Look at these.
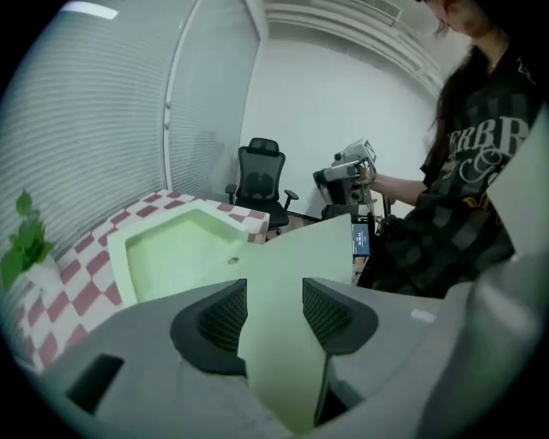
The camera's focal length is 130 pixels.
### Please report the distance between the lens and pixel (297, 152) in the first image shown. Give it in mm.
1555

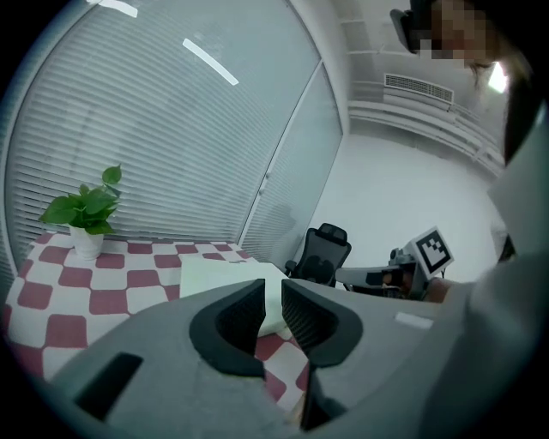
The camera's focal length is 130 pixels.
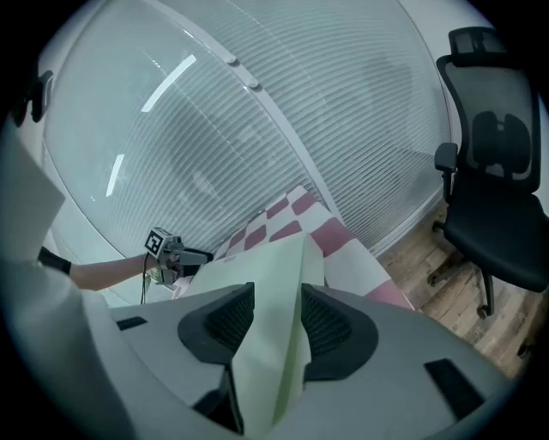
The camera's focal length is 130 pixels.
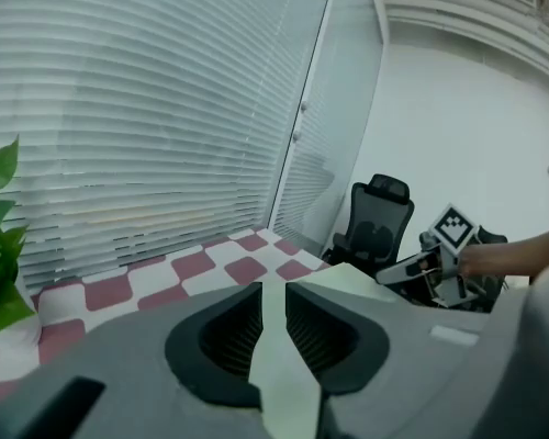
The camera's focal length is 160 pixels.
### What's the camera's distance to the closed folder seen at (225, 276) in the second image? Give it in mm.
321

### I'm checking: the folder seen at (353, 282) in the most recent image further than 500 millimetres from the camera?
Nope

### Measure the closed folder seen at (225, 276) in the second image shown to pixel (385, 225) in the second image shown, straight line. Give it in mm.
1820

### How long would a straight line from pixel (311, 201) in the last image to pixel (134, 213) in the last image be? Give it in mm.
789

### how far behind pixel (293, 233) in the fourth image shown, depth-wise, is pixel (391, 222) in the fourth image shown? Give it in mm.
235

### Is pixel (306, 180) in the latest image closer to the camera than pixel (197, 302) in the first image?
Nope

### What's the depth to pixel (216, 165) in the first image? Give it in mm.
1091

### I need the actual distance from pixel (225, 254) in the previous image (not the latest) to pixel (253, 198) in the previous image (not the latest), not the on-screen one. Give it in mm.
225

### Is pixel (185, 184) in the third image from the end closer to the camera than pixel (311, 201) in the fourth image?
Yep

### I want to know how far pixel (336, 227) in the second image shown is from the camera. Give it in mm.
1346

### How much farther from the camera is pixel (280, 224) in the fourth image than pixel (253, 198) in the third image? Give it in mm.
245

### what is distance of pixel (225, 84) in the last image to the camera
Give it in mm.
291

